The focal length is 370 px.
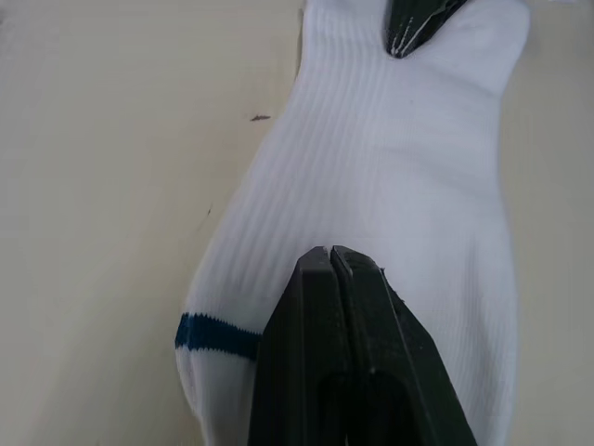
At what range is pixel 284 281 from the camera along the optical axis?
9.0 cm

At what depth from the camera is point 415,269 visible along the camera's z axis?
101 mm

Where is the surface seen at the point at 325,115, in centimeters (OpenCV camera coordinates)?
(0.9, -3.6, 12.3)

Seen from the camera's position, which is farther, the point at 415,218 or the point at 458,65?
the point at 458,65

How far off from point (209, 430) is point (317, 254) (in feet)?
0.14

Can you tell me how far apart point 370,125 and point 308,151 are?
2.6cm

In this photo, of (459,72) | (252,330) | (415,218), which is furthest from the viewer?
(459,72)

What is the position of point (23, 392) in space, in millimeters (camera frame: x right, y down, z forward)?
(-73, 46, 97)

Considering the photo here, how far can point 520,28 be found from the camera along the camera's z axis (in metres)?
0.16

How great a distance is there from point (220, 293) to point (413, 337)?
0.04m

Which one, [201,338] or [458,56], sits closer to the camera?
[201,338]

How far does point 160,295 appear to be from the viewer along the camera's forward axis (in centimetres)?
10.1

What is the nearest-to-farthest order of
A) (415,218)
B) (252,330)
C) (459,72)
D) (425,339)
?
(425,339)
(252,330)
(415,218)
(459,72)

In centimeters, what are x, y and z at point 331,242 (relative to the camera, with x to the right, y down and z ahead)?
(0.9, 0.6, 9.9)

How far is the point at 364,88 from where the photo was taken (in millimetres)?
131

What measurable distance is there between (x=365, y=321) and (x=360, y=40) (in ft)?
0.38

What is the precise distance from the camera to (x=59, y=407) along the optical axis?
9.4cm

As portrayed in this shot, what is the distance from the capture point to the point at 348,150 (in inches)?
4.61

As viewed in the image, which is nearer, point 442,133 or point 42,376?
point 42,376

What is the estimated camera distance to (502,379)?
8.6 centimetres

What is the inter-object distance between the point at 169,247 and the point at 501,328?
0.311 feet

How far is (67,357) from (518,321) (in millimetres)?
121

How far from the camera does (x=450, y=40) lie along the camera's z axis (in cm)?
14.6
